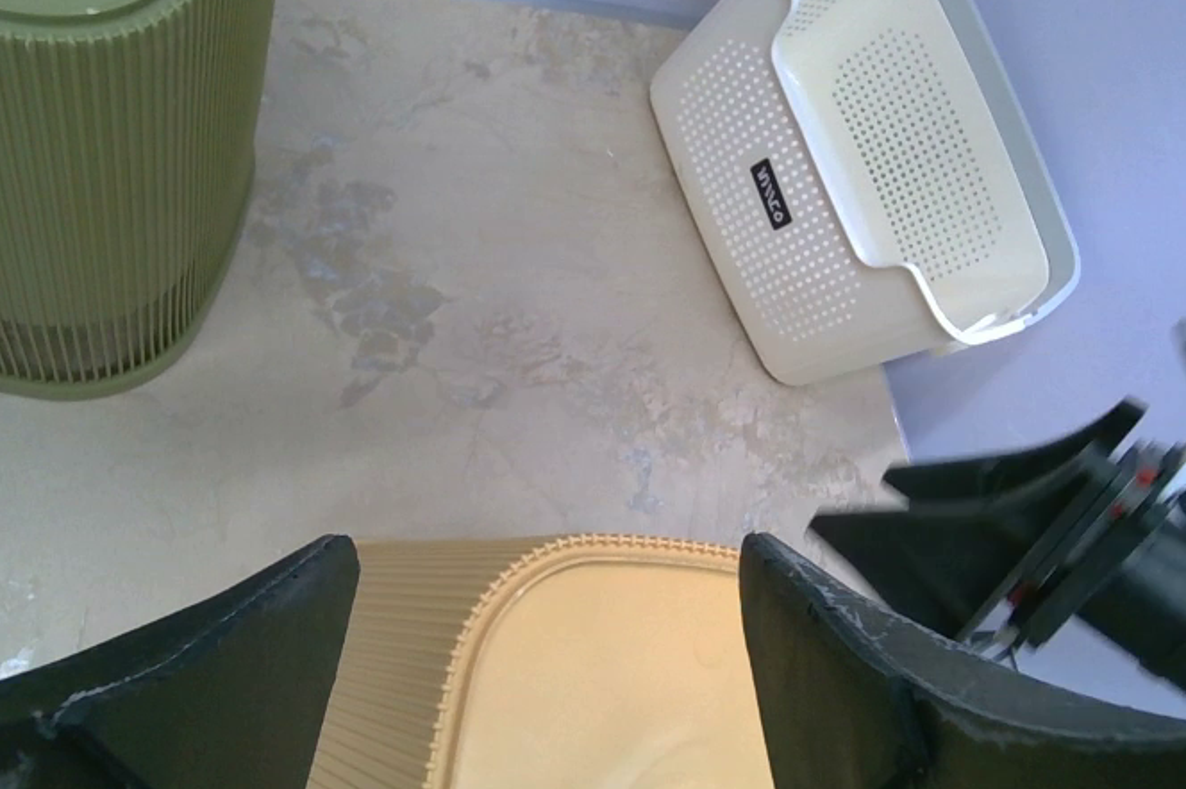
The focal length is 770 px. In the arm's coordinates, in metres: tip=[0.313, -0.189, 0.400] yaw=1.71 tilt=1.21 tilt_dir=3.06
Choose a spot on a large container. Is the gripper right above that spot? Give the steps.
Large container: at (40, 109)
Spot straight below the gripper: (249, 627)
Gap right in the picture: about -0.113 m
Gap up in the picture: about 0.134 m
Picture right, in the arm's axes = (cos(yaw), sin(yaw)) = (cos(1.71), sin(1.71)) = (-0.139, 0.990)
Picture up, in the arm's axes = (-sin(yaw), cos(yaw)) = (-0.990, -0.139)
Move = gap right * picture right + gap up * picture up = -0.113 * (-0.139, 0.990) + 0.134 * (-0.990, -0.139) = (-0.117, -0.130) m
Goal = tip + move = (0.313, -0.189) + (-0.117, -0.130) = (0.196, -0.319) m
Length of the move = sqrt((-0.117)^2 + (-0.130)^2) = 0.175 m
Lined up (within 0.02 m)? 0.175 >= 0.02, so no
